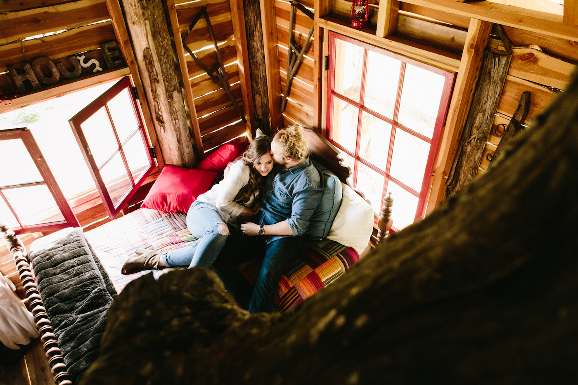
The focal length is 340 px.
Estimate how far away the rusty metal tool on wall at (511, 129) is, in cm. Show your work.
Edges: (530, 94), (488, 166)
True span ≈ 45.7 cm
Apparent span = √((530 − 488)² + (166 − 94)²) = 83 px
Distance from the camera = focal length × true span / apparent span = 340 × 45.7 / 83 = 187.2 cm
